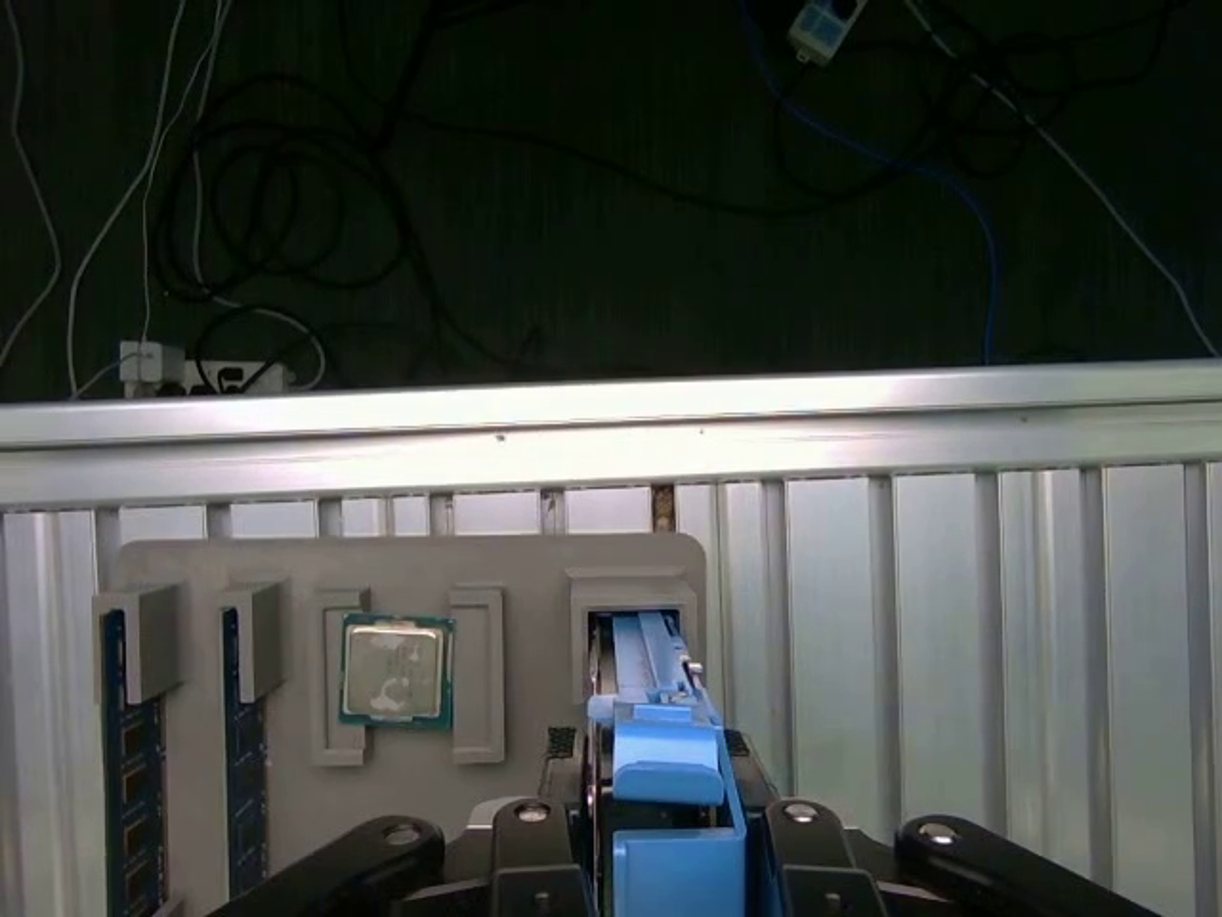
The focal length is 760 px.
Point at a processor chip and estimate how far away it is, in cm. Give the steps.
Location: (396, 658)
Endpoints: (394, 724), (399, 617)
Apparent size = √((399 − 394)² + (724 − 617)²) = 107 px
Real size ≈ 3.6 cm
Distance = focal length × real size ÷ apparent size = 760 × 3.6 ÷ 107 = 25.6 cm
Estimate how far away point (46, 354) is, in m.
1.103
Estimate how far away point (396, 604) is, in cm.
26.0
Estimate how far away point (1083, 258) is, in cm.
112.7
